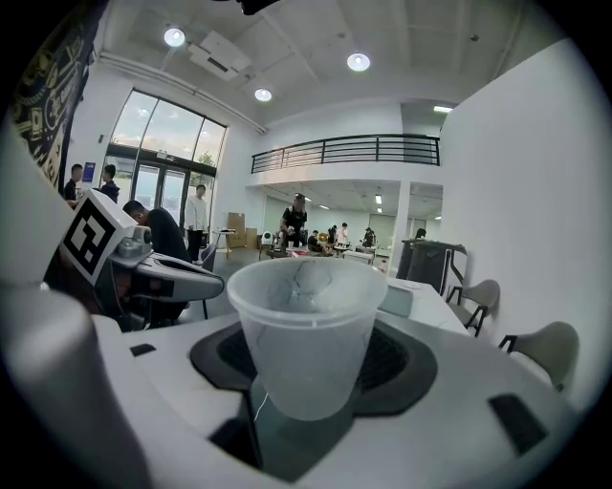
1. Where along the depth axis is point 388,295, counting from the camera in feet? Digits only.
2.4
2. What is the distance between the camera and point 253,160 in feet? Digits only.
16.9
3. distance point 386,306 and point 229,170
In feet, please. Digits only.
19.0
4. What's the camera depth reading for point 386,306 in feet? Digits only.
2.0
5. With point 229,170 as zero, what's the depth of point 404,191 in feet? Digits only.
-5.4
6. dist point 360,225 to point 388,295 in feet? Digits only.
19.2
